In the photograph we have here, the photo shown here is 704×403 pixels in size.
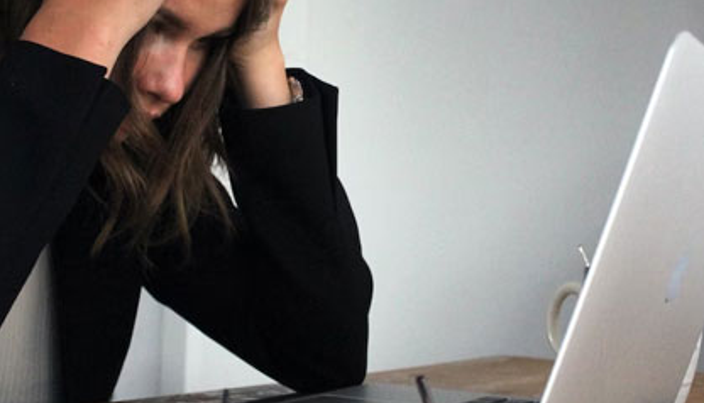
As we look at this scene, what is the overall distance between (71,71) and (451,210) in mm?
1888

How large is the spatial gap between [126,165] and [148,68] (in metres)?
0.13

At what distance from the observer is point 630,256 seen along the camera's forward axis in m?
0.62

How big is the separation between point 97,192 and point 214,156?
0.43 feet

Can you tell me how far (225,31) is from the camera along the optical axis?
3.34 feet

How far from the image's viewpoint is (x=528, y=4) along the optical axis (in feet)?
8.30

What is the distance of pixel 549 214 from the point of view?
98.7 inches

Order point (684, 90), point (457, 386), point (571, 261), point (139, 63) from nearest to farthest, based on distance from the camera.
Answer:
point (684, 90)
point (139, 63)
point (457, 386)
point (571, 261)

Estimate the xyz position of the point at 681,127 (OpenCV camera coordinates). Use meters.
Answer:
(0.18, -0.04, 0.63)

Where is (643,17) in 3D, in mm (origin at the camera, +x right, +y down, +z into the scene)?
(595, -375, 2409)

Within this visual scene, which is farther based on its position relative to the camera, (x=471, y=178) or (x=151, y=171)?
(x=471, y=178)

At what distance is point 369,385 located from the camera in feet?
3.82

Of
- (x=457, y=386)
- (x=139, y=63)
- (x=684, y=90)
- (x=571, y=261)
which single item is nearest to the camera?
(x=684, y=90)

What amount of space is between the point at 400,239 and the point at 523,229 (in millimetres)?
285

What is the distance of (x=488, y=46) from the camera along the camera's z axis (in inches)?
101

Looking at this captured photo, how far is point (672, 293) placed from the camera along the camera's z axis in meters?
0.75

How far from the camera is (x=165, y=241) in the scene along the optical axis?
121 cm

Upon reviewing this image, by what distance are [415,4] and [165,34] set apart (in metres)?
1.74

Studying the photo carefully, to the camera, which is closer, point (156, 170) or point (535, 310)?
point (156, 170)

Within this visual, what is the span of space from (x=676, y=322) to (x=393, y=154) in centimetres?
186

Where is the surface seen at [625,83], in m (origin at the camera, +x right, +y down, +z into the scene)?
(0.56, -0.24, 2.42)

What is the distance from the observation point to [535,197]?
2.52 metres

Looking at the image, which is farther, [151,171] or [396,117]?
[396,117]
